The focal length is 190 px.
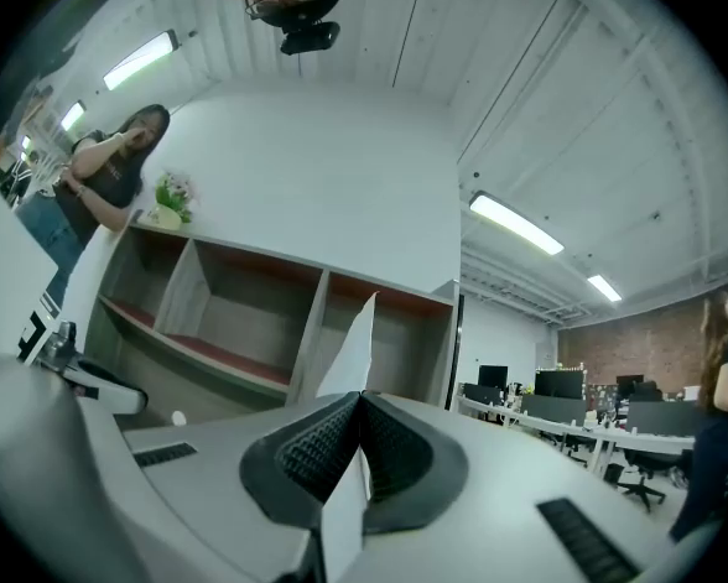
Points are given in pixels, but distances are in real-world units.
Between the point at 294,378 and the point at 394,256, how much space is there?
0.38m

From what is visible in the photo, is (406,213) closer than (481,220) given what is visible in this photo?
Yes

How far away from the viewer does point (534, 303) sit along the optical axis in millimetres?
3217

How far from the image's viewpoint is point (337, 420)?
0.270 feet

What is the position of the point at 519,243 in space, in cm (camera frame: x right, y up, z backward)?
(203.5, 64.9, -201.6)

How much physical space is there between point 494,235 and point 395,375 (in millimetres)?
2461

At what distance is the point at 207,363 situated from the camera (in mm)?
248

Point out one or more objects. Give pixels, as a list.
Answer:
- paper (347,347)
- person (114,164)

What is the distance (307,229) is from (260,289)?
202mm

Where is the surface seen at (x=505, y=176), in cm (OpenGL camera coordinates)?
(132.7, 109.2, -136.1)

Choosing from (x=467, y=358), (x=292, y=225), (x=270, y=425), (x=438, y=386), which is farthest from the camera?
(x=467, y=358)

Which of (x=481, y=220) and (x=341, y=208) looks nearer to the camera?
(x=341, y=208)

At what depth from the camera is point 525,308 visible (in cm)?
323.0

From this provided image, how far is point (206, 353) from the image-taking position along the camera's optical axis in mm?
272

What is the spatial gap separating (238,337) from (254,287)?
12.6cm

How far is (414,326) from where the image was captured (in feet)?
1.46

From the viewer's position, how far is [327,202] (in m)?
0.53

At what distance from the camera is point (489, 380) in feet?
8.01
